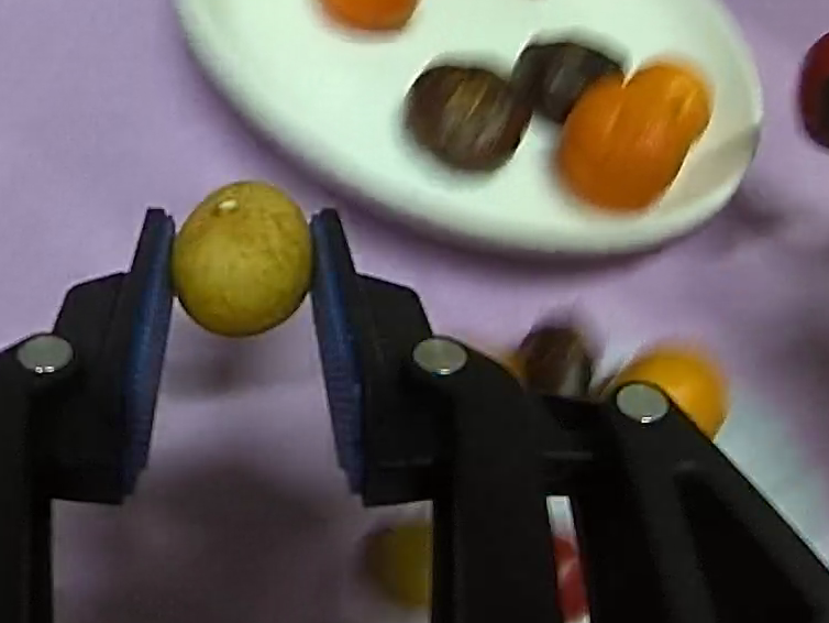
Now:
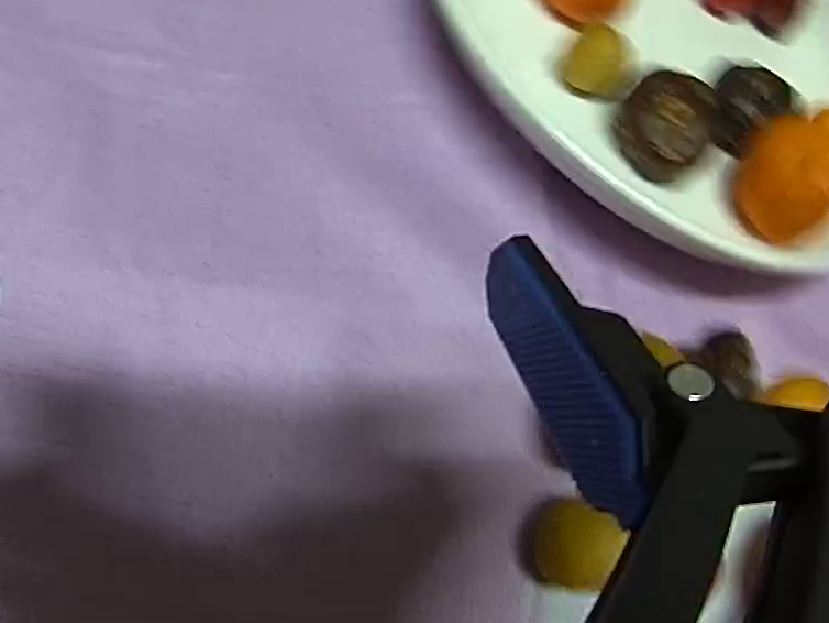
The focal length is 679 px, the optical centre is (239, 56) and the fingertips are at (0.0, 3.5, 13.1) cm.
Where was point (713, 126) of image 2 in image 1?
[523, 106]
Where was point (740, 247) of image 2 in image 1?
[565, 226]
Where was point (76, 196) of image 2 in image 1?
out of view
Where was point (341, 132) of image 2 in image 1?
[115, 180]
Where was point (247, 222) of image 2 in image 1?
[27, 282]
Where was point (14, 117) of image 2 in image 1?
out of view
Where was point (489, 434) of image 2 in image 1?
[300, 471]
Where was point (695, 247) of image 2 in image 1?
[505, 237]
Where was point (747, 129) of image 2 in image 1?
[567, 102]
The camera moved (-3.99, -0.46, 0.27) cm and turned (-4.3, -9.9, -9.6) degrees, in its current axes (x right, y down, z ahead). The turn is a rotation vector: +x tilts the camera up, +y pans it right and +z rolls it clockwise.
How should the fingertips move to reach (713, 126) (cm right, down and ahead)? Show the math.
In image 1: (523, 106)
Lens distortion: too large to triangulate
Estimated depth: about 19.4 cm
Right of the camera: about 16.6 cm
Down from the camera: about 2.4 cm
From the fingertips = (right, down, depth) - fingertips = (16.6, 2.4, 19.4) - (0.0, 3.5, 13.1) = (16.6, -1.1, 6.3) cm
Between the fingers? no
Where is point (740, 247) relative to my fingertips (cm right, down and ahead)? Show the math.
In image 1: (565, 226)
Lens distortion: too large to triangulate
Estimated depth: about 15.2 cm
Right of the camera: about 14.6 cm
Down from the camera: about 5.6 cm
From the fingertips = (right, down, depth) - fingertips = (14.6, 5.6, 15.2) - (0.0, 3.5, 13.1) = (14.6, 2.1, 2.1) cm
Between the fingers? no
